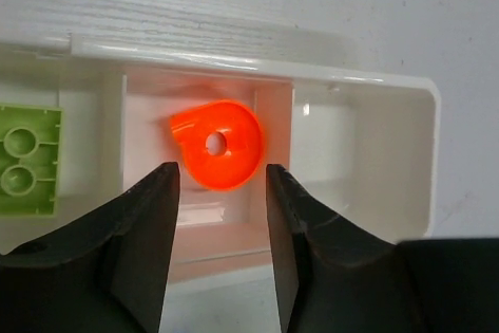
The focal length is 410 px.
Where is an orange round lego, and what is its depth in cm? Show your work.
Position in the image: (224, 169)
Edges: (207, 103), (235, 187)
Apparent size = sqrt((235 - 207)**2 + (187 - 103)**2) = 89 px
Real size ~ 4.8 cm
Distance from the camera = focal length * real size / apparent size = 410 * 4.8 / 89 = 22.1 cm
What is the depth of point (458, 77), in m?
0.344
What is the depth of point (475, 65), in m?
0.354
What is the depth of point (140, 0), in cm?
21.7
